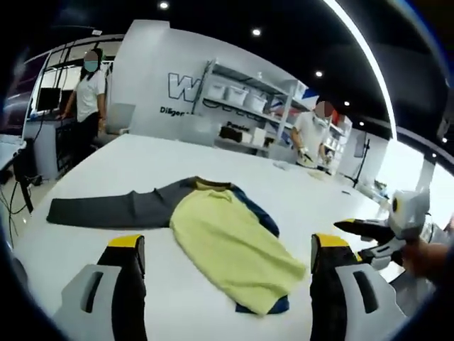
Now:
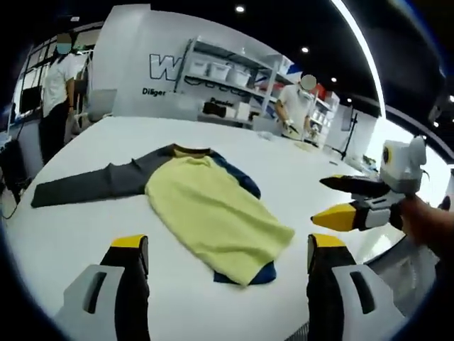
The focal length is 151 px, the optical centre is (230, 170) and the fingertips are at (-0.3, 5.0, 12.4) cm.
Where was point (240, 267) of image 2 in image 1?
[259, 300]
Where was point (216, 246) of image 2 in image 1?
[238, 282]
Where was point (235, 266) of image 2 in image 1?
[255, 299]
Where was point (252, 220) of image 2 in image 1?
[270, 258]
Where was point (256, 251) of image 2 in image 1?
[273, 287]
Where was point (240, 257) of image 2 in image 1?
[259, 291]
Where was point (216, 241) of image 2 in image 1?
[238, 277]
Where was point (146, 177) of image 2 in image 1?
[170, 210]
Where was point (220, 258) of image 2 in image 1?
[242, 292]
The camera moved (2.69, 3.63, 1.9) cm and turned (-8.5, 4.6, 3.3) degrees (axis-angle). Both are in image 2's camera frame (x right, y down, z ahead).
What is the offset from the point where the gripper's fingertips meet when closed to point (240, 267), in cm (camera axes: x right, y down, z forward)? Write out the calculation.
In image 1: (259, 300)
Lens distortion: too large to triangulate
Estimated depth ≈ 17.5 cm
Right of the camera ≈ 1.4 cm
Down from the camera ≈ 13.3 cm
From the fingertips = (right, down, depth) - fingertips = (1.4, 13.3, 17.5) - (-0.3, 5.0, 12.4) = (1.7, 8.3, 5.1) cm
Is that point where the fingertips would close? no
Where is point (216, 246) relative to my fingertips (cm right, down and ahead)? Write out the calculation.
In image 1: (238, 282)
Lens distortion: too large to triangulate
Estimated depth ≈ 19.6 cm
Right of the camera ≈ -2.0 cm
Down from the camera ≈ 11.0 cm
From the fingertips = (right, down, depth) - fingertips = (-2.0, 11.0, 19.6) - (-0.3, 5.0, 12.4) = (-1.7, 6.0, 7.2) cm
Is that point where the fingertips would close? no
